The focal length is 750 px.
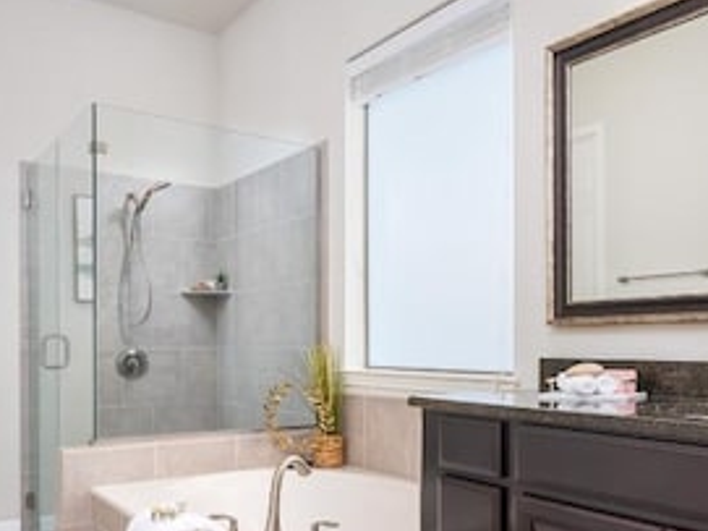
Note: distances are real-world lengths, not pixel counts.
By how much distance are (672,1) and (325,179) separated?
6.49ft

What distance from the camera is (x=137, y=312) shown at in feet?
12.1

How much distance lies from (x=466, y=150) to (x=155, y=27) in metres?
2.53

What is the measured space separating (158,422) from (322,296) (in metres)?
0.93

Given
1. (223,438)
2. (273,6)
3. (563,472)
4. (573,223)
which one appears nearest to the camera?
(563,472)

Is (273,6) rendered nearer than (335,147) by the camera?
No

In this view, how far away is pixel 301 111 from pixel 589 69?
1.92 meters

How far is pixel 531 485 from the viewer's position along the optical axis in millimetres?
1670

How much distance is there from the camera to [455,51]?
9.59ft

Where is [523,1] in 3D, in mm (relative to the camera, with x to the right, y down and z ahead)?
(585, -878, 2537)

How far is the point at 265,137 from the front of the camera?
411cm

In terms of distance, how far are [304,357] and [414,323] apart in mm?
702

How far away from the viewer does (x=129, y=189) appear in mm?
3731

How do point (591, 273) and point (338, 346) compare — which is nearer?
point (591, 273)

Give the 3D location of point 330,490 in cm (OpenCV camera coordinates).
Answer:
(-8, 92, 303)

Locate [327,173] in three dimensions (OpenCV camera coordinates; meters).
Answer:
(-0.09, -0.42, 3.64)

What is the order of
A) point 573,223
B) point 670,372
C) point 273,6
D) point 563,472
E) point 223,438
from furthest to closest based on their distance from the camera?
point 273,6
point 223,438
point 573,223
point 670,372
point 563,472

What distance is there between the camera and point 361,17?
3456 mm

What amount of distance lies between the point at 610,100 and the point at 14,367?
338cm

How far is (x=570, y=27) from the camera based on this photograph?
7.65 ft

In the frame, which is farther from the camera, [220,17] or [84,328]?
[220,17]

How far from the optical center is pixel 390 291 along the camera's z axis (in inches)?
132

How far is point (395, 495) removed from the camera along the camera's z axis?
276cm
